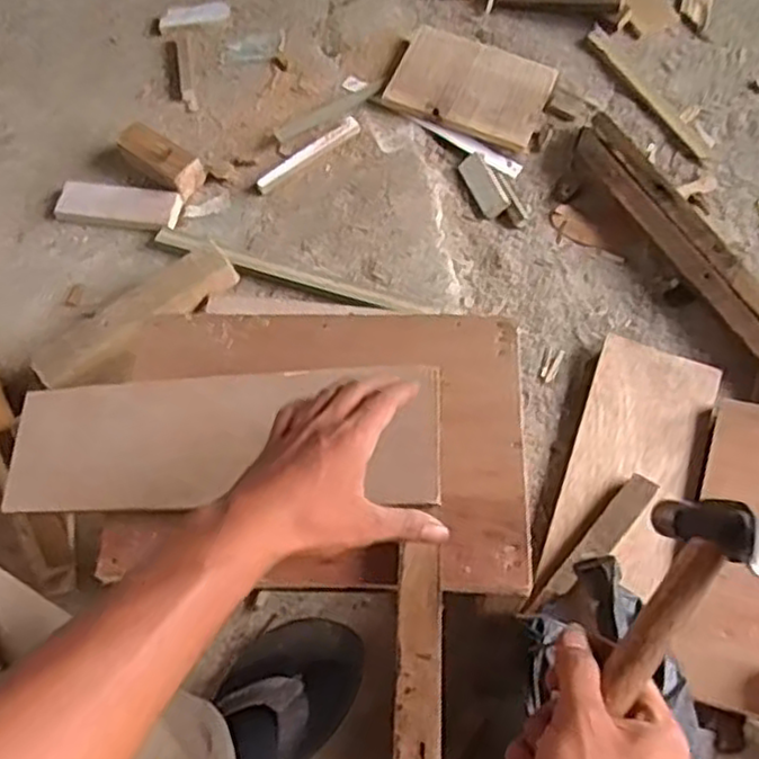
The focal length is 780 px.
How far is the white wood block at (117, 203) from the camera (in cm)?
98.3
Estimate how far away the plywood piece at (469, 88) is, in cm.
104.2
